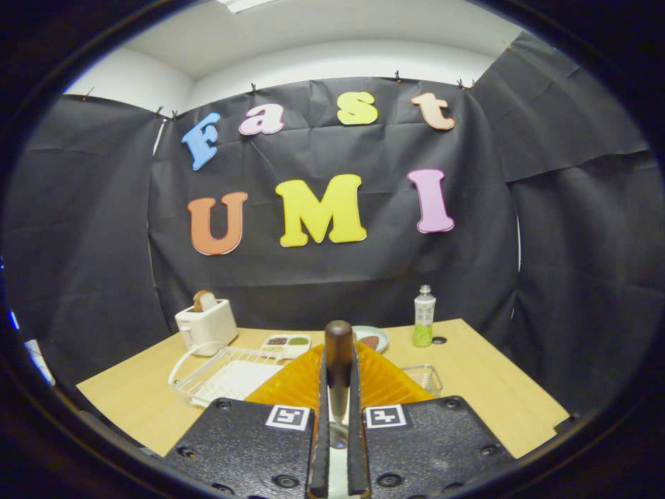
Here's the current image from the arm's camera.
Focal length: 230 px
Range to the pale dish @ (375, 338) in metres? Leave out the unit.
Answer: 0.641
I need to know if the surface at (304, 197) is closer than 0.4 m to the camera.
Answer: No
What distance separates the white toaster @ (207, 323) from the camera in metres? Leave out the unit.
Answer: 0.561
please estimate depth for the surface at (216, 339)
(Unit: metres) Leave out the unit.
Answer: 0.582
